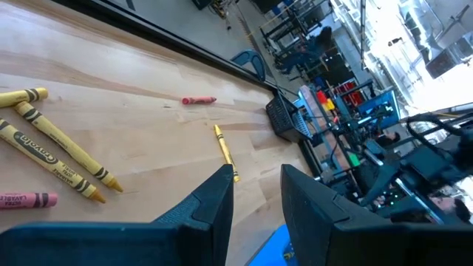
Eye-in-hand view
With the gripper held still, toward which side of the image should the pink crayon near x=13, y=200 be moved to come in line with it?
Right
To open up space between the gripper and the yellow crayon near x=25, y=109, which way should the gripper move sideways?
Right
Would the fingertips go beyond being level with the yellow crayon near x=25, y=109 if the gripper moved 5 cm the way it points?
No
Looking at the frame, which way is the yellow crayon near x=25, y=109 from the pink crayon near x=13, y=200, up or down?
Up
